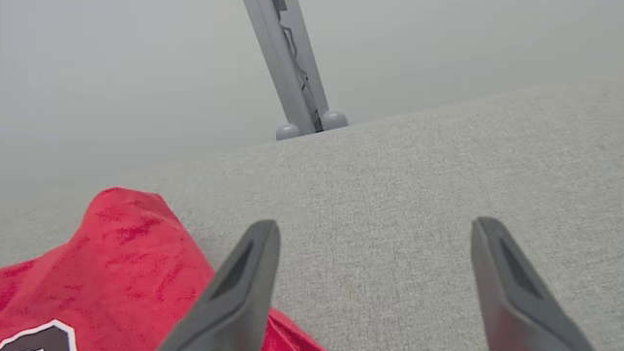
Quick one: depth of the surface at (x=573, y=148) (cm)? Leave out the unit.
31
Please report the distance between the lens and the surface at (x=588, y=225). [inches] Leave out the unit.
10
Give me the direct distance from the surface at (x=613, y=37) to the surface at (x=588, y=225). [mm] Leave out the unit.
527
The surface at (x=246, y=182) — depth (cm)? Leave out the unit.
39
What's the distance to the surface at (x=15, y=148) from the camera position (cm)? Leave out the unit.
79
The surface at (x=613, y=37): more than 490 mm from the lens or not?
yes
